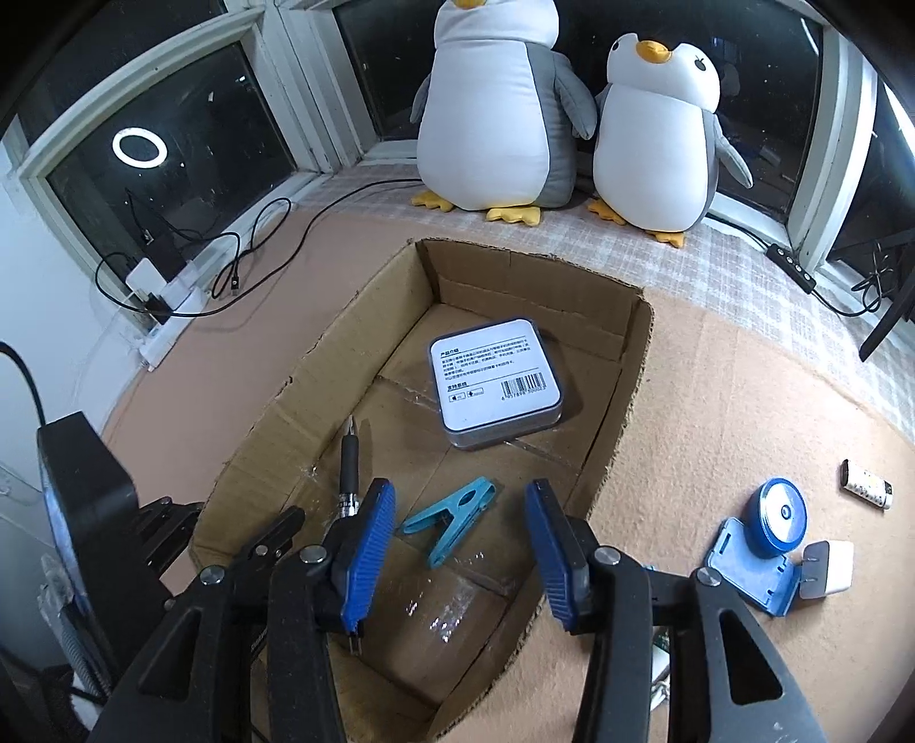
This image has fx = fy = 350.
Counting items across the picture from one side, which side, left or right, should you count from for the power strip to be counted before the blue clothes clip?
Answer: Left.
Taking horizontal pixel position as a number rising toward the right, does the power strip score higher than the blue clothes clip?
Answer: No.
